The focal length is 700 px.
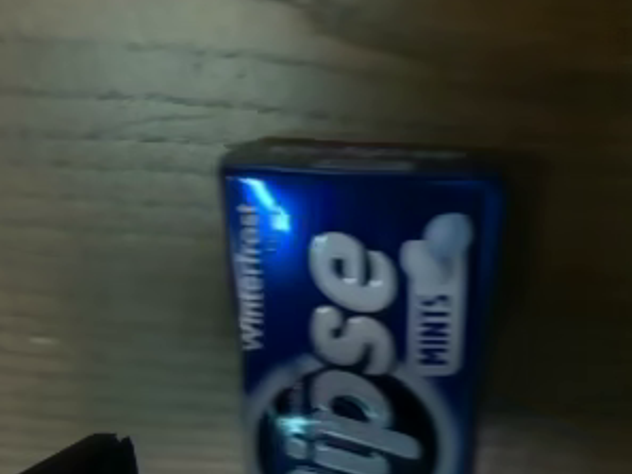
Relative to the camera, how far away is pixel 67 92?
0.118 meters

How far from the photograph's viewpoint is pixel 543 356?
0.388ft

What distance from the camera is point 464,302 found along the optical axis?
0.093 m

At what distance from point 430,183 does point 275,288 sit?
0.025 m

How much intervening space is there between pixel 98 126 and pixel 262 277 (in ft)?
0.136

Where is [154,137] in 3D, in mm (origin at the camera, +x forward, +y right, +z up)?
(118, -25, 16)

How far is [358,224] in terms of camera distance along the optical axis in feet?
0.305

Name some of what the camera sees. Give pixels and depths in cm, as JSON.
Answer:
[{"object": "tin", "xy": [356, 404], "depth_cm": 9.9}]

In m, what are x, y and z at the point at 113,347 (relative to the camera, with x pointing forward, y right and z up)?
(0.129, -0.034, -0.019)

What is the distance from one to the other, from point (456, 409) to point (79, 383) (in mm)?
69

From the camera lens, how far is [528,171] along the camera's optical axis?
110 mm

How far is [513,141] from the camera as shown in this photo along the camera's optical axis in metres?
0.109

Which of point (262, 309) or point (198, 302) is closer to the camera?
point (262, 309)

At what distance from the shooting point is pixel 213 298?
12.4 cm

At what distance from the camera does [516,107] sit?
0.354 feet
